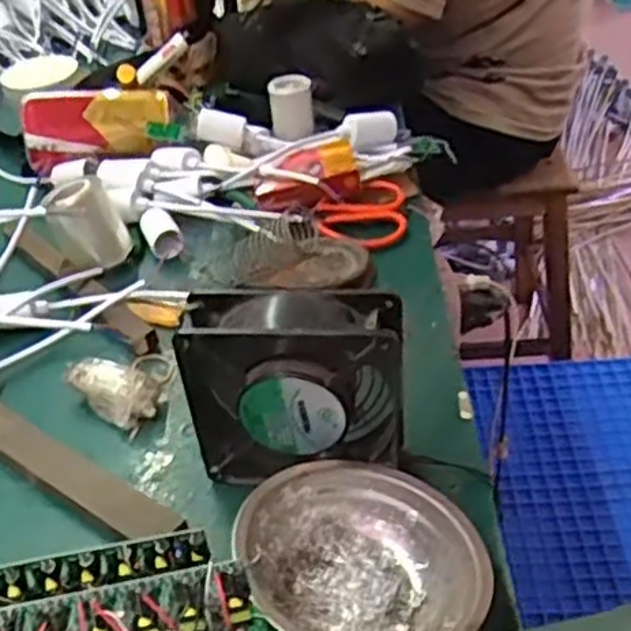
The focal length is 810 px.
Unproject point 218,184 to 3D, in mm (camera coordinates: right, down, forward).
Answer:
(-87, -112, 749)

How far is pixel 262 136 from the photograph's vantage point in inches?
32.11

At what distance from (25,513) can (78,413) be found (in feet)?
0.326

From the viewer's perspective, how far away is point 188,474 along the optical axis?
51.2cm

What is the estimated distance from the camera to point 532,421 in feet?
3.887

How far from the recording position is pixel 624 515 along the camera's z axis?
1052mm

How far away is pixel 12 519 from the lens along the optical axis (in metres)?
0.481

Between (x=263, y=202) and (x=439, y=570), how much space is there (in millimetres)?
393

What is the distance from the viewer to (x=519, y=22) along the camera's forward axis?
117.1cm

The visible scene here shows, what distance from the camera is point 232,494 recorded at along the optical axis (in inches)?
19.58

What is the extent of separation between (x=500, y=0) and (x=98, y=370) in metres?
0.819

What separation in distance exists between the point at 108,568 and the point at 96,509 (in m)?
0.056

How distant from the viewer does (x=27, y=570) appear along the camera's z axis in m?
0.414

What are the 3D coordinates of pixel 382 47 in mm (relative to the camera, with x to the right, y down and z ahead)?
(65, -262, 881)

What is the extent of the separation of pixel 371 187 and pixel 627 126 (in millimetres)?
1897

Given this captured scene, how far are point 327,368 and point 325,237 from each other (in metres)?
0.269

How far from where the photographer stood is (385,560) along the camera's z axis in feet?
1.445

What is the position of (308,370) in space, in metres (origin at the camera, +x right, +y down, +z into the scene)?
(-0.004, 0.031, 0.444)
